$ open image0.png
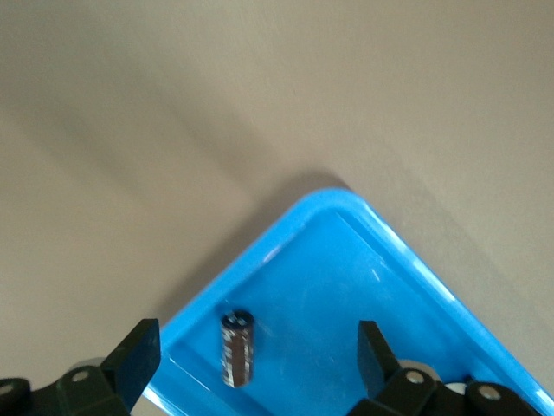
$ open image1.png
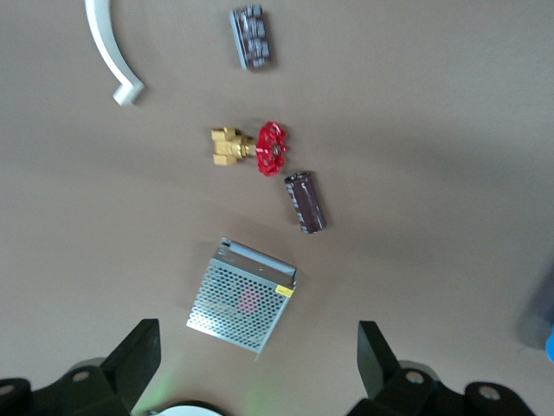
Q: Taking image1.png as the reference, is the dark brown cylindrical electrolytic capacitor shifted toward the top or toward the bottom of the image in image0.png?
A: toward the bottom
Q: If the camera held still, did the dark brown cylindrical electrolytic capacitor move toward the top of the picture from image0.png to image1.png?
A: yes
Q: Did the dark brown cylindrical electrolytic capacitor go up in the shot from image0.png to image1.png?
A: yes
